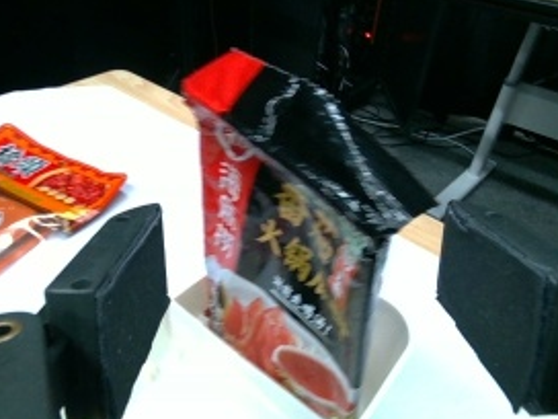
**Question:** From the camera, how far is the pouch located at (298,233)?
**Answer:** 211 mm

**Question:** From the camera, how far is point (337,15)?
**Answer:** 1825 mm

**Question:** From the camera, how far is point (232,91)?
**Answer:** 200 mm

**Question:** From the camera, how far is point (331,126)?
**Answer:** 157 mm

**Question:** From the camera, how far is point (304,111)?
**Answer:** 168 mm

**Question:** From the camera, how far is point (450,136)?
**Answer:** 1906 mm

